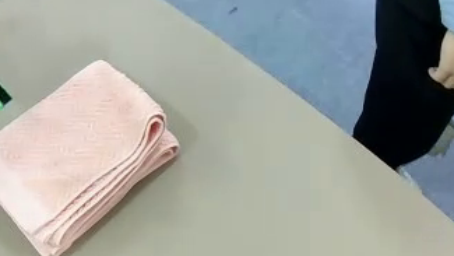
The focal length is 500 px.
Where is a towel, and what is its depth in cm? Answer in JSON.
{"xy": [74, 155], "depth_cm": 66.7}
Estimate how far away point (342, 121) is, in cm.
169.5
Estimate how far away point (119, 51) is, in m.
0.811
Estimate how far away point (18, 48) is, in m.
0.853
